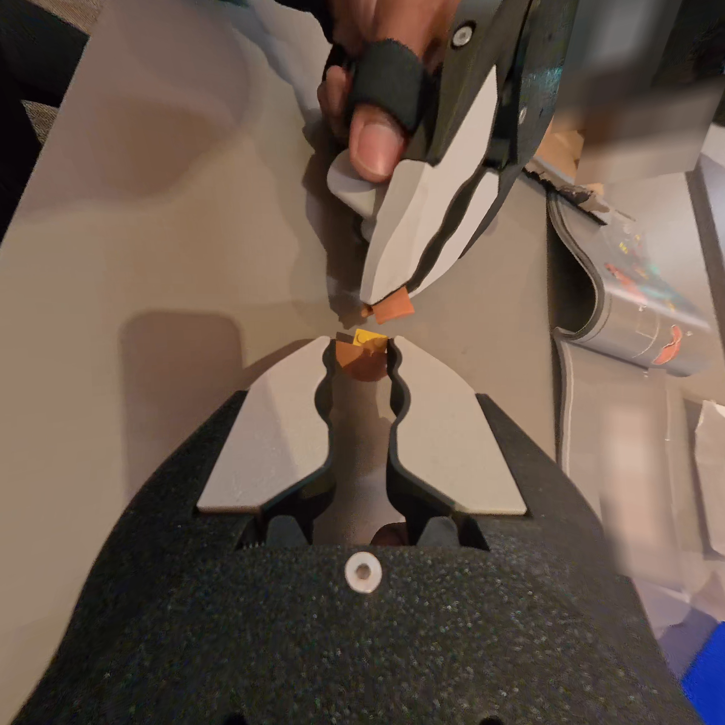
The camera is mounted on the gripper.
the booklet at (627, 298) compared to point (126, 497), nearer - Point (126, 497).
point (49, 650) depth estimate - 10.4 centimeters.
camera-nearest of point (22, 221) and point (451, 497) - Point (451, 497).
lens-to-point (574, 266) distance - 25.8 centimeters.
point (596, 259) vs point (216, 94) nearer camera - Point (216, 94).
